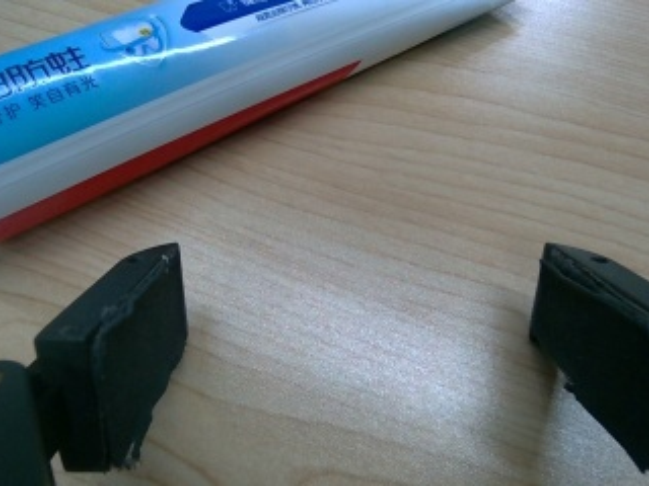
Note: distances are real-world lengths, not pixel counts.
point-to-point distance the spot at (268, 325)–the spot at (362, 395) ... 0.027 metres.
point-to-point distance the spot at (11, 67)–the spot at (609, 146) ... 0.157 metres.
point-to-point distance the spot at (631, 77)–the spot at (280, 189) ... 0.121 metres.
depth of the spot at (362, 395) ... 0.097 metres.
